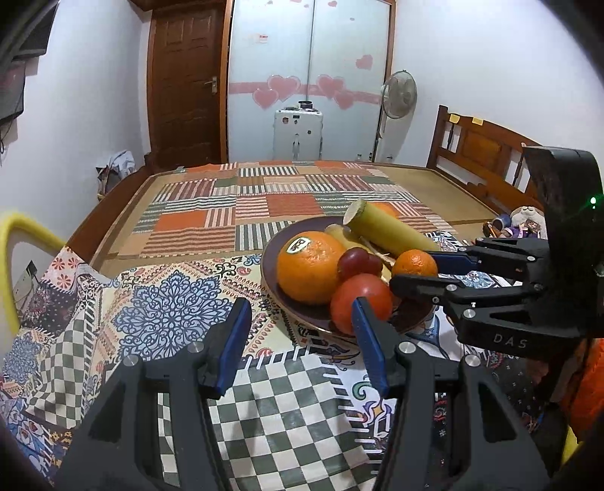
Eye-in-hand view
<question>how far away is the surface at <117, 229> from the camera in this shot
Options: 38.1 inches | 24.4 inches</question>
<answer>24.4 inches</answer>
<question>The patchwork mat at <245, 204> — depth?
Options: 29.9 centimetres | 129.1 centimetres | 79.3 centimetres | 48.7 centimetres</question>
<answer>79.3 centimetres</answer>
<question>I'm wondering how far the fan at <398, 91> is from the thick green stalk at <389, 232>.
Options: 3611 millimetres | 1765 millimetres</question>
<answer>1765 millimetres</answer>
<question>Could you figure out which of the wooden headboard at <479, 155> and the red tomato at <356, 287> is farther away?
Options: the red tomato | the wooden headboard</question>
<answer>the wooden headboard</answer>
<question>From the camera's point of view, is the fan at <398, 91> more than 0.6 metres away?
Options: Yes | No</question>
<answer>Yes</answer>
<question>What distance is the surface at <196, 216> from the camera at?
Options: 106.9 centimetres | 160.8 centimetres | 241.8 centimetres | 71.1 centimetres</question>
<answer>71.1 centimetres</answer>
